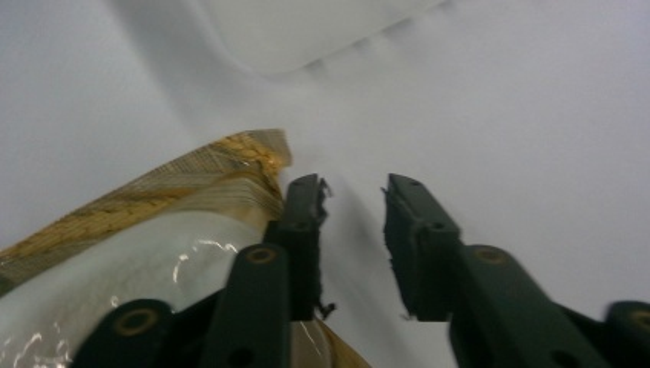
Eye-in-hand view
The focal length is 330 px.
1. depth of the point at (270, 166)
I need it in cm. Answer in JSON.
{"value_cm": 11.3}
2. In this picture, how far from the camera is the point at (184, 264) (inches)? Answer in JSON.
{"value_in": 3.8}
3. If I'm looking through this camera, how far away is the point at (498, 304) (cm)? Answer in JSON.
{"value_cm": 5.5}
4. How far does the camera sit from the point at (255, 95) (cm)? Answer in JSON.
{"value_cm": 14.0}
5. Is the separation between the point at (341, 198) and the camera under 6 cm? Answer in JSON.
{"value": false}
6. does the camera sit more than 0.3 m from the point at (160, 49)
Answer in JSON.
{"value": false}
